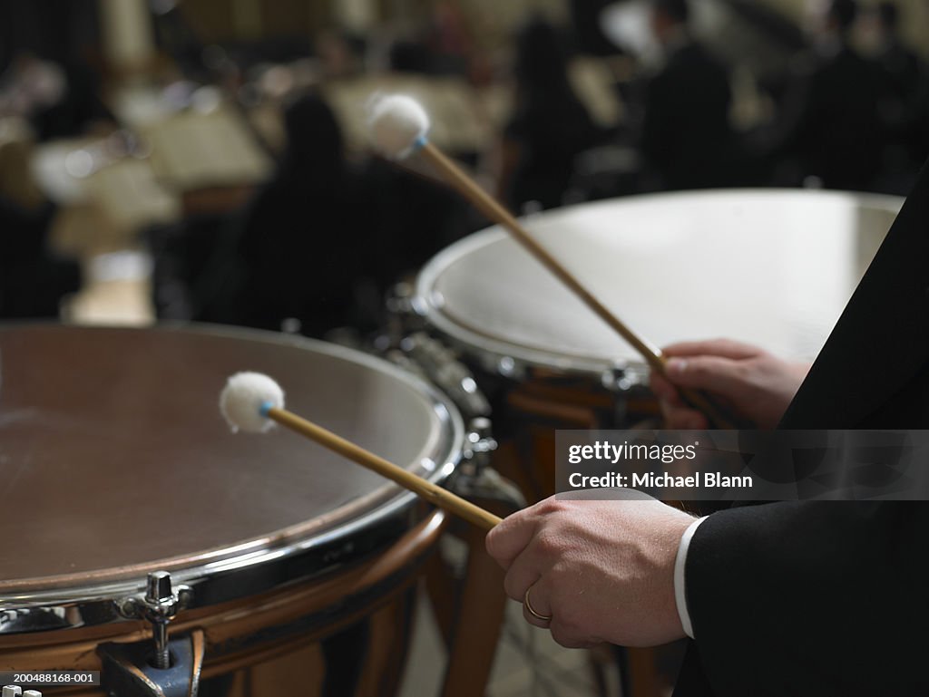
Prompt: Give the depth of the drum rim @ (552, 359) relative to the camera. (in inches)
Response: 86.3 inches.

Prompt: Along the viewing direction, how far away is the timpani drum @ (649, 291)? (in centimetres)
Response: 249.1 centimetres.

